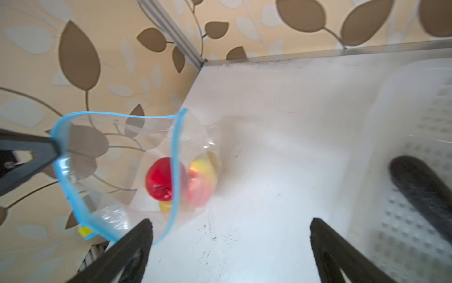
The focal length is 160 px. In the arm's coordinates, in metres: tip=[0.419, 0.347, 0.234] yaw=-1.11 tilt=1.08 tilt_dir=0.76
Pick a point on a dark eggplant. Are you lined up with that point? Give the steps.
Dark eggplant: at (413, 171)
Where the gripper would land if it went straight down: (296, 234)
Gap right in the image ~ 0.157 m
Gap up in the image ~ 0.060 m
Image right, in the arm's axes = (cos(yaw), sin(yaw)) = (cos(-1.11), sin(-1.11)) = (0.445, -0.896)
Image up, in the arm's axes = (-sin(yaw), cos(yaw)) = (0.896, 0.445)
Move = gap right * image right + gap up * image up = 0.157 * (0.445, -0.896) + 0.060 * (0.896, 0.445) = (0.124, -0.114) m
Goal = tip + move = (0.419, 0.347) + (0.124, -0.114) = (0.543, 0.233) m
Length of the move = sqrt(0.124**2 + (-0.114)**2) = 0.168 m
Lined up (within 0.02 m)? 0.168 >= 0.02, so no
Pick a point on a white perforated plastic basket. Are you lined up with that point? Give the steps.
White perforated plastic basket: at (375, 218)
Where the gripper would land if it went straight down: (296, 234)
Gap right in the image ~ 0.111 m
Gap up in the image ~ 0.016 m
Image right, in the arm's axes = (cos(yaw), sin(yaw)) = (cos(-1.11), sin(-1.11)) = (0.445, -0.896)
Image up, in the arm's axes = (-sin(yaw), cos(yaw)) = (0.896, 0.445)
Move = gap right * image right + gap up * image up = 0.111 * (0.445, -0.896) + 0.016 * (0.896, 0.445) = (0.064, -0.092) m
Goal = tip + move = (0.419, 0.347) + (0.064, -0.092) = (0.483, 0.255) m
Length of the move = sqrt(0.064**2 + (-0.092)**2) = 0.112 m
Lined up (within 0.02 m)? 0.112 >= 0.02, so no
